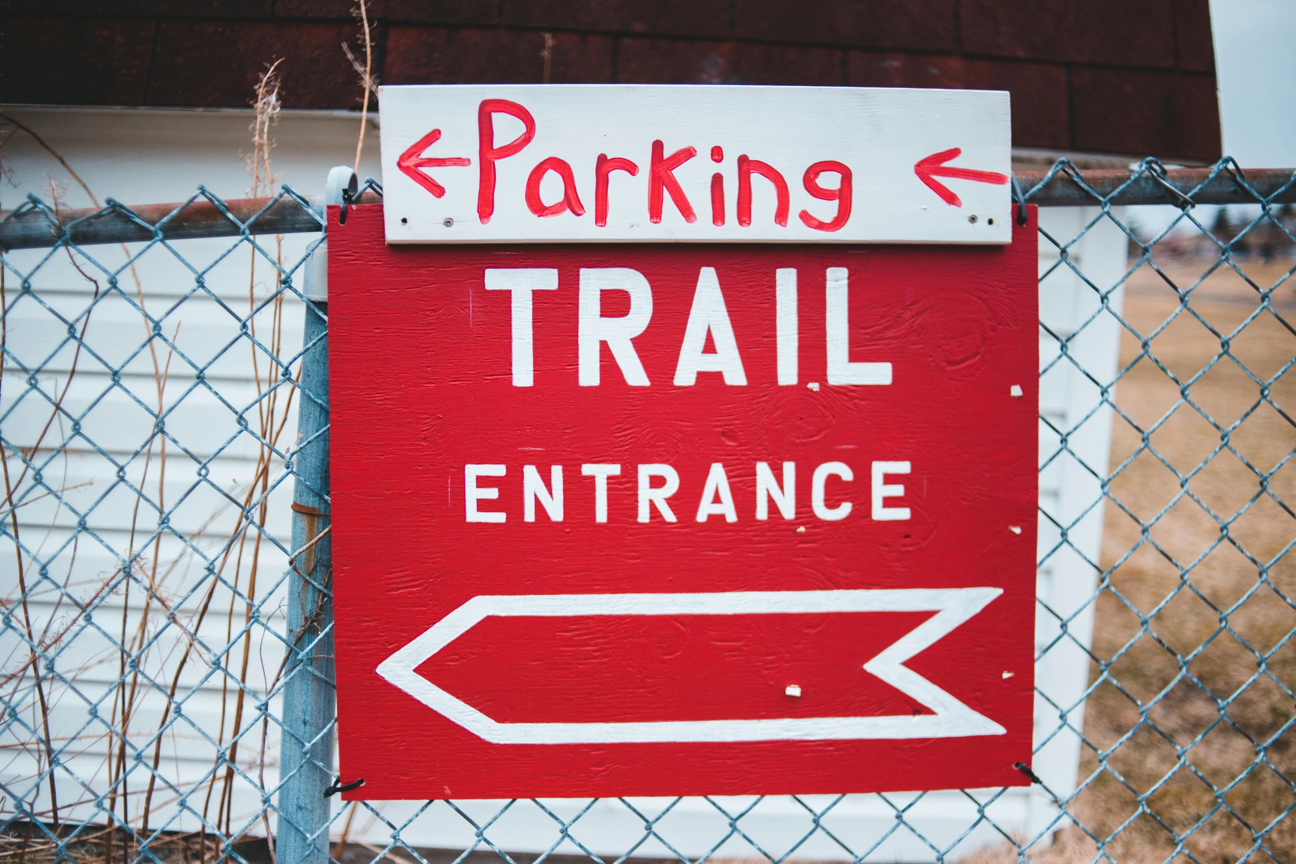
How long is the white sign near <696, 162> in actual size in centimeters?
54.0 centimeters

